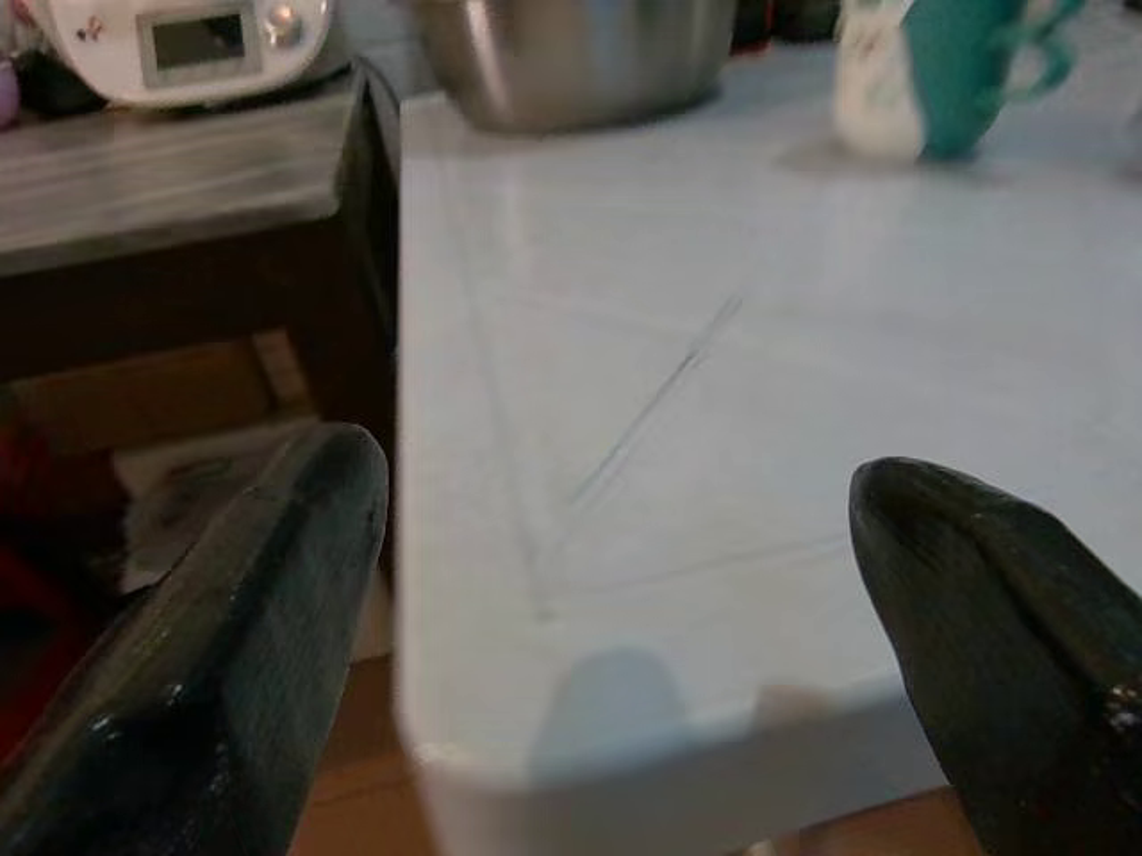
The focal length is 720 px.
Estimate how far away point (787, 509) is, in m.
0.16
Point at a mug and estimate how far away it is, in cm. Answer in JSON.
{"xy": [925, 63], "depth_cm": 31.3}
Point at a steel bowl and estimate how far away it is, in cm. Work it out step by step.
Pixel: (529, 66)
Edge pixels: (432, 65), (721, 65)
Apparent span = 721 - 432 = 289 px
Actual span ≈ 20.6 cm
Depth = focal length × actual span / apparent span = 720 × 20.6 / 289 = 51.3 cm
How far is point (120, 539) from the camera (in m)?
1.07
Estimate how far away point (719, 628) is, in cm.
13.2
